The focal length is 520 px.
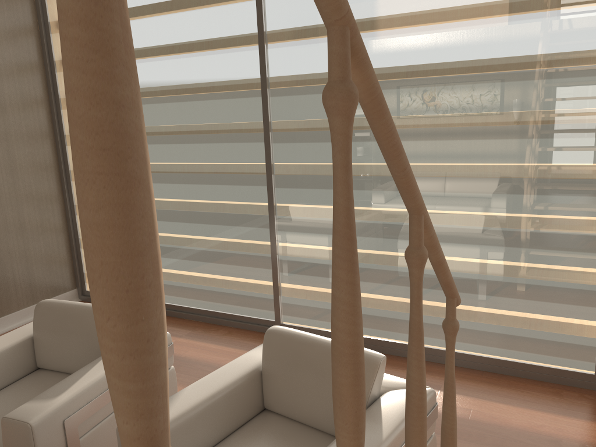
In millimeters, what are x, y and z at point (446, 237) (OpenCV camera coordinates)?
(931, 86, 3243)

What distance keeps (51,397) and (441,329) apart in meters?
2.33

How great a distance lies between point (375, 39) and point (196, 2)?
4.64 ft

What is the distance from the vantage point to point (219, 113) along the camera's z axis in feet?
12.6

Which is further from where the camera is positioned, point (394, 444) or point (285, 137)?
point (285, 137)

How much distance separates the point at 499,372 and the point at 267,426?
1790 millimetres

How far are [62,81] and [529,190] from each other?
3867 millimetres

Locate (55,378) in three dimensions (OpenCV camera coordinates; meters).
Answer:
(-1.25, 0.80, 2.66)

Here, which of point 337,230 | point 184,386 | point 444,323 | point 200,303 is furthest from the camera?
point 200,303

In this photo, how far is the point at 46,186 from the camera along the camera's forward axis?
4623mm

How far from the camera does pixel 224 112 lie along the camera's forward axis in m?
3.82

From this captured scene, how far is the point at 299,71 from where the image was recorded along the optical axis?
11.3 ft

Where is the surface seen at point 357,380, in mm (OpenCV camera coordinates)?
(90, 239, 782)

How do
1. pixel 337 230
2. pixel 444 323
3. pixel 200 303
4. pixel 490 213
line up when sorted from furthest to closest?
pixel 200 303
pixel 490 213
pixel 444 323
pixel 337 230

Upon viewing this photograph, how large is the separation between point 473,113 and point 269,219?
5.23ft

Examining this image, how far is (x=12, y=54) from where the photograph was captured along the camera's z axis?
4272mm

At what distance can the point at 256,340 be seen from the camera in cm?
391

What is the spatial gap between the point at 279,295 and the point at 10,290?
2.34 metres

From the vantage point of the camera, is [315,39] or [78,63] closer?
[78,63]

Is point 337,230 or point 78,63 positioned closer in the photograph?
point 78,63

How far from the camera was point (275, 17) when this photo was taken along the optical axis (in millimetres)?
3454

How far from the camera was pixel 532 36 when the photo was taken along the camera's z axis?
2800 millimetres

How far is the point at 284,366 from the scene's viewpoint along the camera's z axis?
221 centimetres
